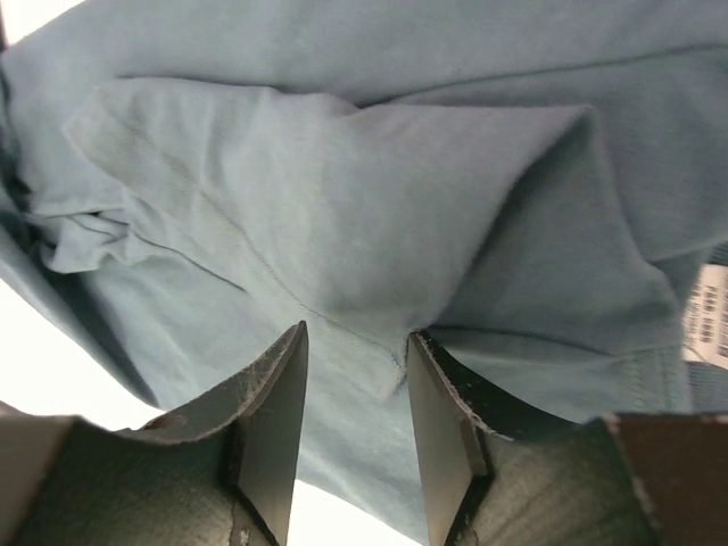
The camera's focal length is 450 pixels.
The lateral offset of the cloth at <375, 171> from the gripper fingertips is 6mm to the right.
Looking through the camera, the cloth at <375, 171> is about 125mm away.
